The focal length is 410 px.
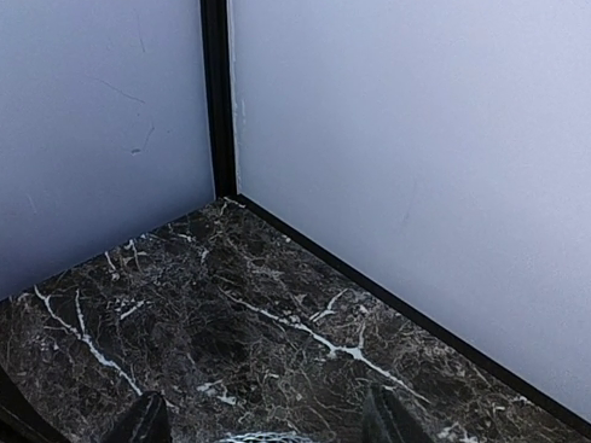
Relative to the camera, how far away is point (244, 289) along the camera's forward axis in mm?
523

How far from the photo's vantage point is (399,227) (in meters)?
0.489

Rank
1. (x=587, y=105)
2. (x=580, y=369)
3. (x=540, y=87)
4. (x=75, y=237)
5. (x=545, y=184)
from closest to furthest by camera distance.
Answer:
(x=587, y=105)
(x=540, y=87)
(x=545, y=184)
(x=580, y=369)
(x=75, y=237)

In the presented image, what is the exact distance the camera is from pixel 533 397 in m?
0.402

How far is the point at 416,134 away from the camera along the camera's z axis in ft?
1.381

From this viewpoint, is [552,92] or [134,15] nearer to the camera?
[552,92]

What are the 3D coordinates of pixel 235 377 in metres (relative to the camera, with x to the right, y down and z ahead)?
(-0.062, 0.166, 0.415)

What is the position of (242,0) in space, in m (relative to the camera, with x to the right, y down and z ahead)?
(-0.071, -0.312, 0.524)

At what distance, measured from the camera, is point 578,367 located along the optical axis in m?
0.361

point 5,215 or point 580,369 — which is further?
point 5,215

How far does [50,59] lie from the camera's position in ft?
1.425

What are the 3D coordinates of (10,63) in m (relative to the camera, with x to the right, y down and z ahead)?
(-0.348, -0.193, 0.398)

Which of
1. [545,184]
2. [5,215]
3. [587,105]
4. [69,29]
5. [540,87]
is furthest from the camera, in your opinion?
[5,215]

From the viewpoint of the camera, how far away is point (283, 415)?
1.251ft

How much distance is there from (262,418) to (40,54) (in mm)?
498

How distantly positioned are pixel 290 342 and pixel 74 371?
0.249 metres

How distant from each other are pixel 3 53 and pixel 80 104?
13.2cm

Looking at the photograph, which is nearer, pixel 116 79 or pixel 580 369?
pixel 580 369

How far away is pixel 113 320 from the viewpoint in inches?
18.25

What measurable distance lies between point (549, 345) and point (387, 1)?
1.319 feet

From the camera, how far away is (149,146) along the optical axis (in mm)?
605

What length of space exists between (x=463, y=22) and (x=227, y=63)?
385mm

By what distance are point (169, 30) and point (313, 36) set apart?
0.734 feet
